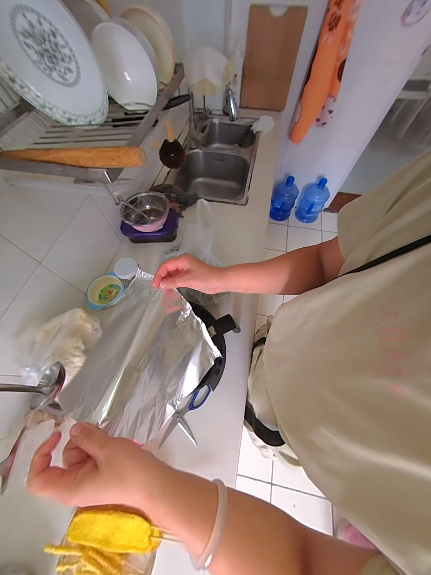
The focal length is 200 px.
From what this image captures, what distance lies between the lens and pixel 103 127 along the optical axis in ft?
1.253

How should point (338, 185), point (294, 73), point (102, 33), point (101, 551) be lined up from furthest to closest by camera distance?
point (338, 185) > point (294, 73) > point (101, 551) > point (102, 33)

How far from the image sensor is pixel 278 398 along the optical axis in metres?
0.310

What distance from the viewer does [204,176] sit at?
3.719 ft

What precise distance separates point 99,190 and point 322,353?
42.6cm

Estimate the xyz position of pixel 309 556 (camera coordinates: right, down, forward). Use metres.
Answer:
(0.098, 0.280, 0.206)

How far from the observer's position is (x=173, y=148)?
24.51 inches

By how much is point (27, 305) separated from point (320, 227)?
1.912 metres

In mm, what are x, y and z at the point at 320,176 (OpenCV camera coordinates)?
(809, -854, 1516)

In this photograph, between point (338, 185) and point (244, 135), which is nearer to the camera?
point (244, 135)

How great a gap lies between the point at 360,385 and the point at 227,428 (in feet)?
1.442

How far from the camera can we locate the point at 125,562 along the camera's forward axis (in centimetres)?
38.9

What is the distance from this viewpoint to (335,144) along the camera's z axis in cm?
130.7

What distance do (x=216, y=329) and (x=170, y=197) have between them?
2.053 feet

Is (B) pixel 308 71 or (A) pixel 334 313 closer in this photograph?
(A) pixel 334 313

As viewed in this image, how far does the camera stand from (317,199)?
1.559 metres

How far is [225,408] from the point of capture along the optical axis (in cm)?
53.3

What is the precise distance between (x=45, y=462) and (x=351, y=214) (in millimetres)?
466

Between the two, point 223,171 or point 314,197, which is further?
point 314,197

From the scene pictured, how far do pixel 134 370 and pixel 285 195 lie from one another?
66.89 inches

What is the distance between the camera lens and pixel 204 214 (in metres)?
0.621

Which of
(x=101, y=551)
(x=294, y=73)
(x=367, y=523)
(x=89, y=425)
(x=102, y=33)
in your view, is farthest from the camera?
(x=294, y=73)

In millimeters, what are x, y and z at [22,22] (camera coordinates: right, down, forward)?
(-294, -402, 300)
